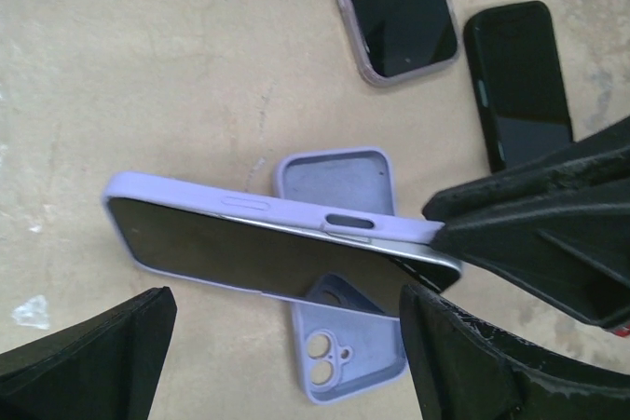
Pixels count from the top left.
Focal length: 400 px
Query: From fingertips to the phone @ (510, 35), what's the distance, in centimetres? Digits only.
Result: 25.0
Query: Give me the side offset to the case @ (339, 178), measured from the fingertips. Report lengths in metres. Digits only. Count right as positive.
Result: +0.027
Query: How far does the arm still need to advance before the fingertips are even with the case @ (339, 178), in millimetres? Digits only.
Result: 105
